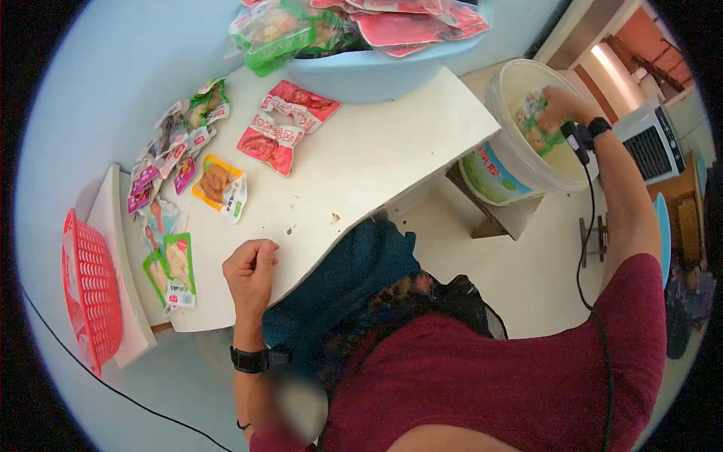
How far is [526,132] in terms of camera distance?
0.382 m

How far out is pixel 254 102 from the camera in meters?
0.344

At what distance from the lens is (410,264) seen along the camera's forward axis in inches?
18.55

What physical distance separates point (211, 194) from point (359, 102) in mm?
293

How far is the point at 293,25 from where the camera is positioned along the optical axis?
0.155 m

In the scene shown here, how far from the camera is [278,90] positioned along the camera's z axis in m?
0.342

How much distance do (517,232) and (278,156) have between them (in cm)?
66.0

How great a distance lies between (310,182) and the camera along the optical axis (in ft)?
1.080

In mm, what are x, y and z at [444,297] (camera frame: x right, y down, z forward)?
(150, 154, 426)

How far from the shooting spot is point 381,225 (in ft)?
1.602

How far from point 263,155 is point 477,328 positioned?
49.1 cm

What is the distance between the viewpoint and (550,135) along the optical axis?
335mm

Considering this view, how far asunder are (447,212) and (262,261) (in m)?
0.803

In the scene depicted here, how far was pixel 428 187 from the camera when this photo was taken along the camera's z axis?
89.1 cm

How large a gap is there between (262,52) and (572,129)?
1.370ft

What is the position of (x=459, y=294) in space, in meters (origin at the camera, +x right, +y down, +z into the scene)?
(0.184, 0.151, 0.429)

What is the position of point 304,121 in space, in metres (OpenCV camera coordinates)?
(-0.102, -0.158, 0.338)

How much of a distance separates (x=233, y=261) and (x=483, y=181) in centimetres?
57.4
